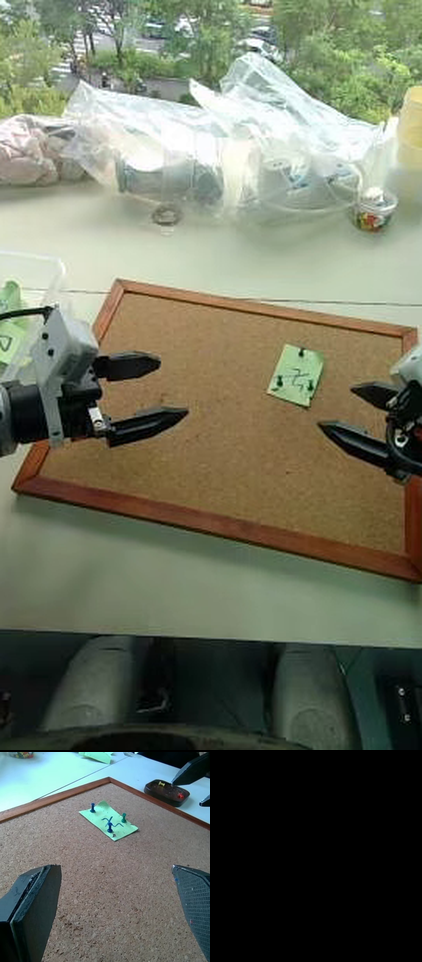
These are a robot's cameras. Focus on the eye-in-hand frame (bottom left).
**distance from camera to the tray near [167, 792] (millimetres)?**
378mm

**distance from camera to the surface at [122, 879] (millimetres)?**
182mm

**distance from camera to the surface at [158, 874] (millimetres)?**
199mm

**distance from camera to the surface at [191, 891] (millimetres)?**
87mm

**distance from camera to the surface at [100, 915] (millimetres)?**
149mm

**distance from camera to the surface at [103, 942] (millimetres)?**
133mm

